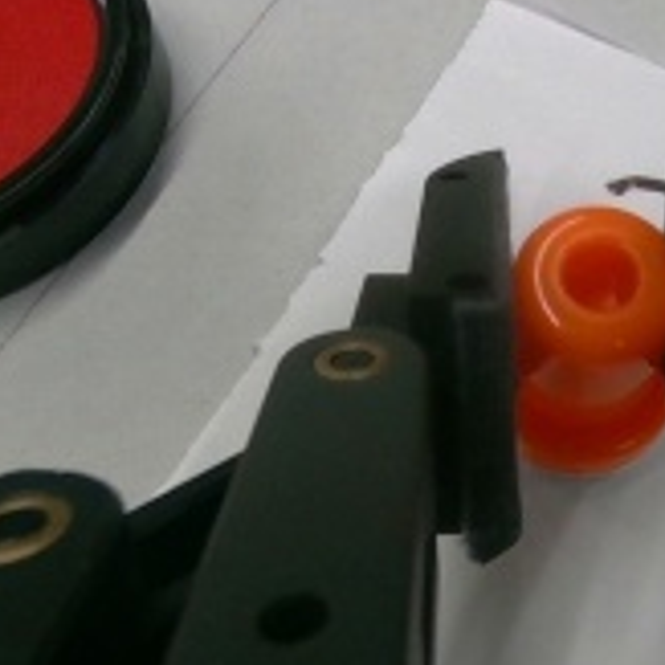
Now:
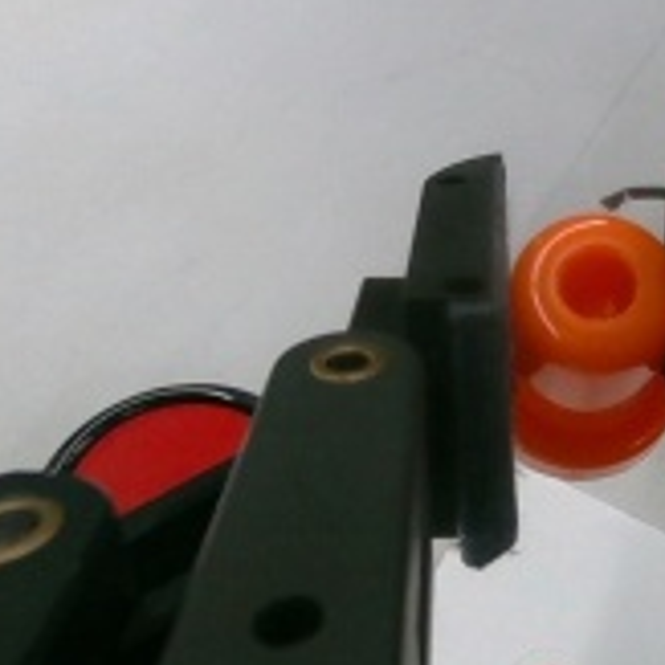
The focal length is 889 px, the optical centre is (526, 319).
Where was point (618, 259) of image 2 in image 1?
moved
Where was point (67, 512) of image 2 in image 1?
on the gripper
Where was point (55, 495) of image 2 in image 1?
on the gripper
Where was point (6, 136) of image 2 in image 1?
out of view
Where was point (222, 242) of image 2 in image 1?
out of view
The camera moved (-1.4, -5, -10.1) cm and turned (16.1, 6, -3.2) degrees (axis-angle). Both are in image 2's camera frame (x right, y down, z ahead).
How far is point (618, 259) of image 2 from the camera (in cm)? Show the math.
In image 1: it moved, so can't triangulate
Depth ≈ 10.1 cm
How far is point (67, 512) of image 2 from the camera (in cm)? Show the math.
In image 1: it moves with the camera, so can't triangulate
Depth ≈ 6.0 cm
